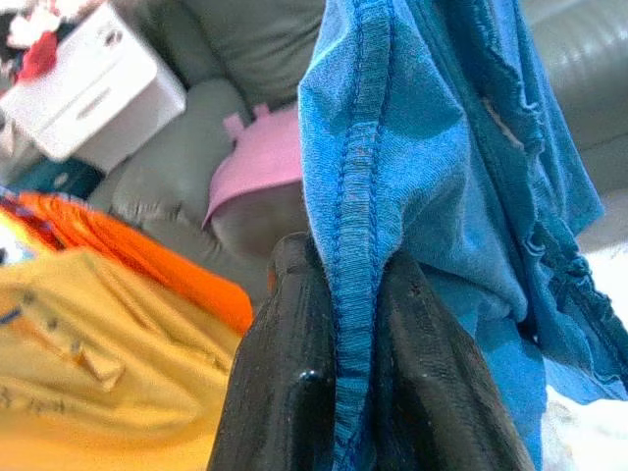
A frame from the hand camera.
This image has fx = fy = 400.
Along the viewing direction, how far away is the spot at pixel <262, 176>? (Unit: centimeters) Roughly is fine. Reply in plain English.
The estimated depth of the spot at pixel <262, 176> from the camera is 84 cm.
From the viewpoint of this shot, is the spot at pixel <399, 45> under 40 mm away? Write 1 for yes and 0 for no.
0
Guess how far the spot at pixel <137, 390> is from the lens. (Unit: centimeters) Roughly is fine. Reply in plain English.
In camera coordinates, the spot at pixel <137, 390> has a depth of 61 cm.
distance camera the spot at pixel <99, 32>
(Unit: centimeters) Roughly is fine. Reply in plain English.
The range from the camera to the spot at pixel <99, 32> is 96 cm.
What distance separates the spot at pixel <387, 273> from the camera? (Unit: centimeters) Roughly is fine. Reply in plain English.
From where the picture was taken, the spot at pixel <387, 273> is about 7 cm away.
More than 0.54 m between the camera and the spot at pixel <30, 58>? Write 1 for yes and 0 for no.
1
